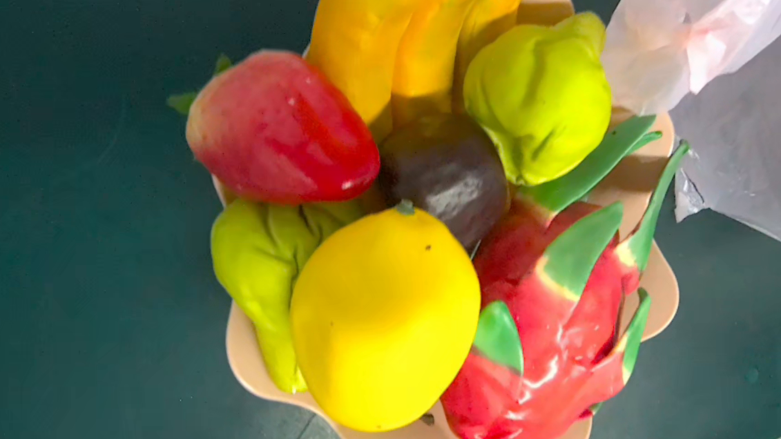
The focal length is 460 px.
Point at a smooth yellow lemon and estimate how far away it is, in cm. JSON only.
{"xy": [382, 322], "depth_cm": 15.3}
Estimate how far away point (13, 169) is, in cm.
24.1
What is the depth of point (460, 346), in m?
0.17
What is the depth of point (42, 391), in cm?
25.0
